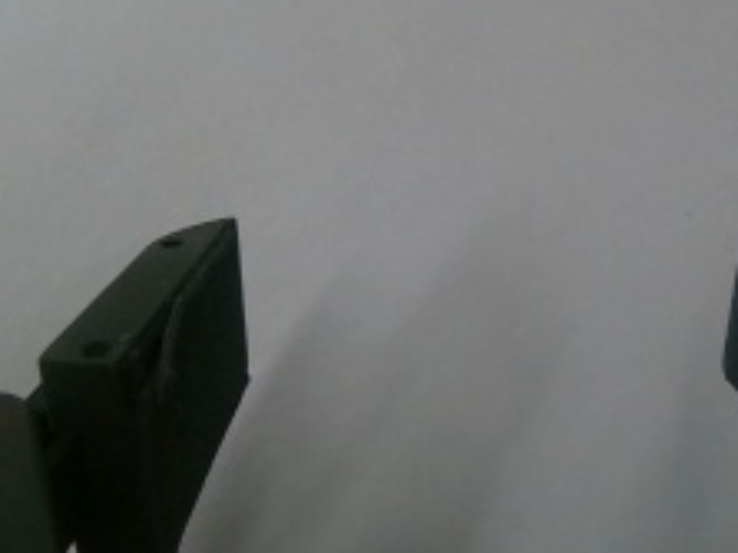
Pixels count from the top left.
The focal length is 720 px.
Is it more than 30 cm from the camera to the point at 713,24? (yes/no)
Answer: no
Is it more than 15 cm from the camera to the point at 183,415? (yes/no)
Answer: no
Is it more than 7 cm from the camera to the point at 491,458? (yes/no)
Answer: yes
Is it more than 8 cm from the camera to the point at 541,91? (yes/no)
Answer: yes
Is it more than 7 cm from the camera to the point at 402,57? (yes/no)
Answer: yes
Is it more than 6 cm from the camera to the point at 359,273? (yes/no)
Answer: yes
